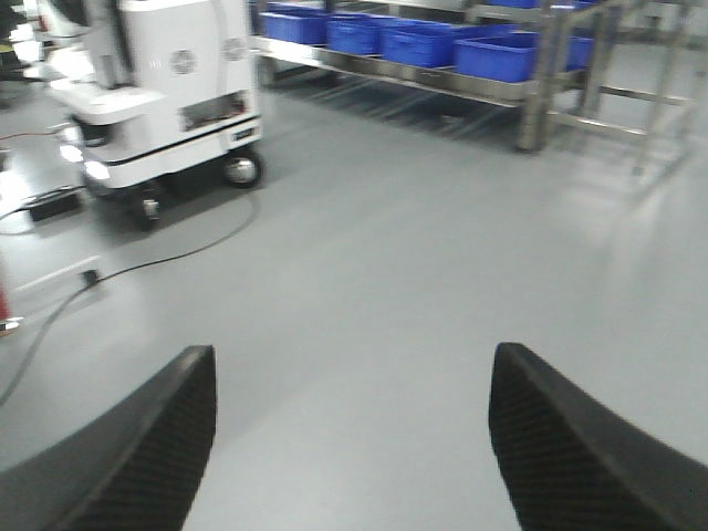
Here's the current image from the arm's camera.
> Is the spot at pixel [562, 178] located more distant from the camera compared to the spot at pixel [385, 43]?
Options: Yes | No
No
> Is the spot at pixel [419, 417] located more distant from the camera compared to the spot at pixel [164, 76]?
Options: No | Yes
No
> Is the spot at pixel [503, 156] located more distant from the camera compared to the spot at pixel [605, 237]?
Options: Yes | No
Yes
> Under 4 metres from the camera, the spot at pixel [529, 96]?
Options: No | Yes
Yes
